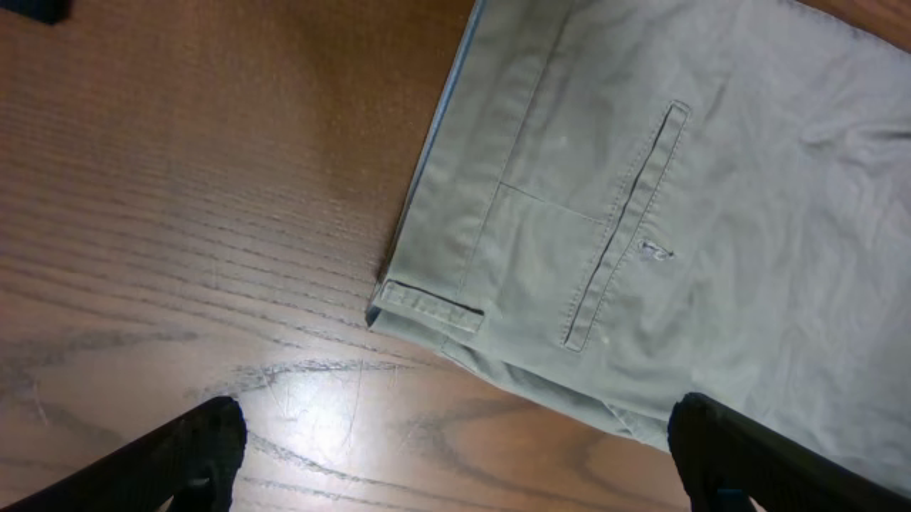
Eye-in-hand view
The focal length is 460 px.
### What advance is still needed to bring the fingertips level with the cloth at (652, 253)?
roughly 0.151 m

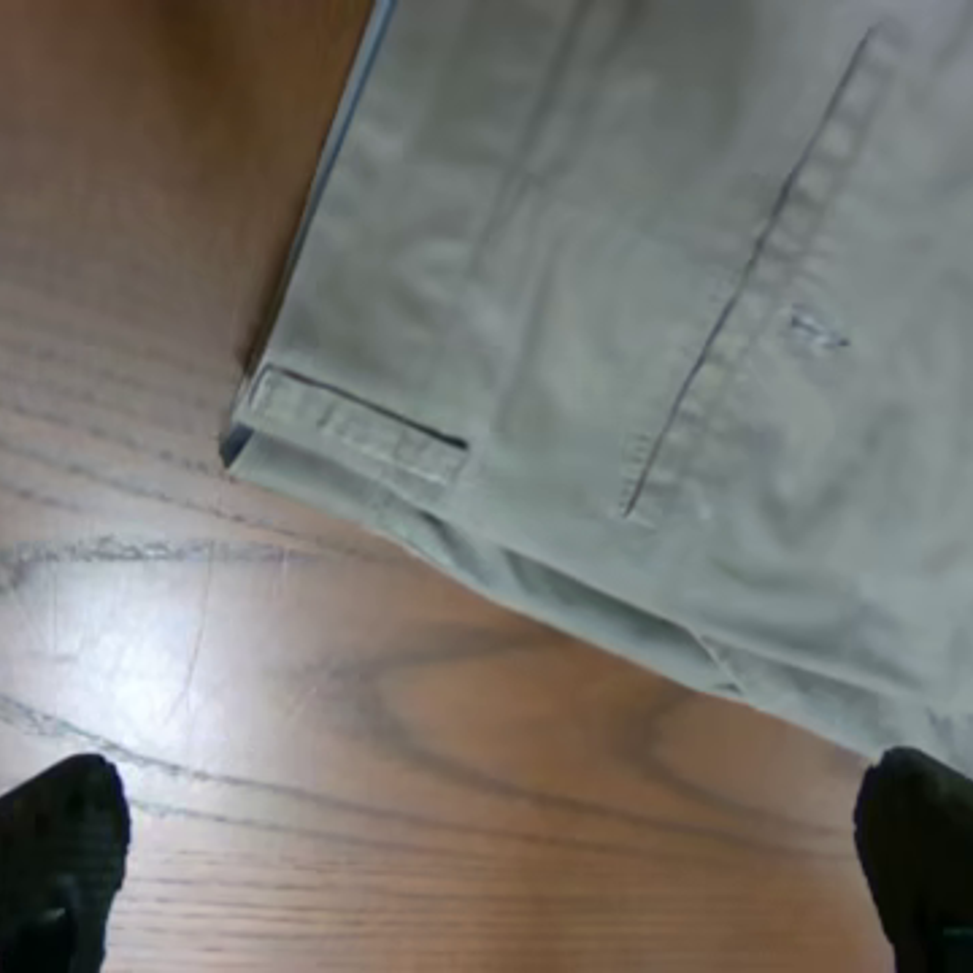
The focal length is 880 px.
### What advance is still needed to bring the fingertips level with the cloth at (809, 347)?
roughly 0.156 m

